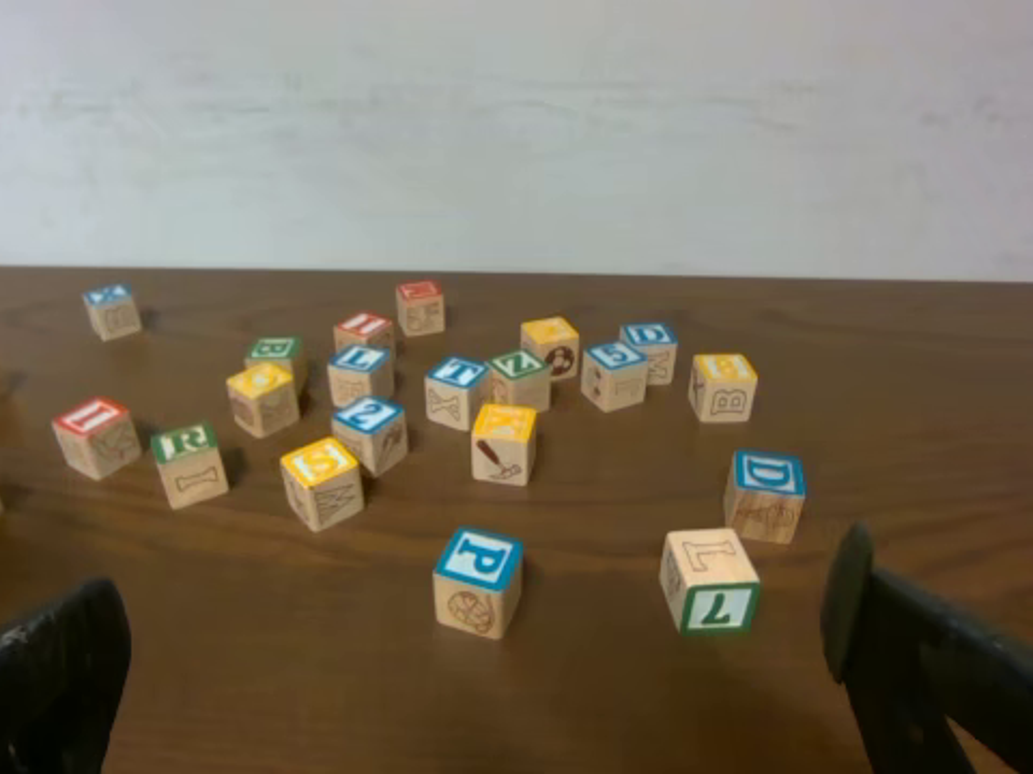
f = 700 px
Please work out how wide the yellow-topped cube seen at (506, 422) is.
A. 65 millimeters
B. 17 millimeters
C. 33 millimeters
C
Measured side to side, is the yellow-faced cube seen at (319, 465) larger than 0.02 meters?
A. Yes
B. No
A
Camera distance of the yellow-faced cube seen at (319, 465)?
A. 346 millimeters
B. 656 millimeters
A
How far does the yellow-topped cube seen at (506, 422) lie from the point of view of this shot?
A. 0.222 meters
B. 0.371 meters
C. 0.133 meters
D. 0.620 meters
B
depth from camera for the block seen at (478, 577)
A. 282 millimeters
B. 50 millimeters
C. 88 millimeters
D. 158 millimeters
A
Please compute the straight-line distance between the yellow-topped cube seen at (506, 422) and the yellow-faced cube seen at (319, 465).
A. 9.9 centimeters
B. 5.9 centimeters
A
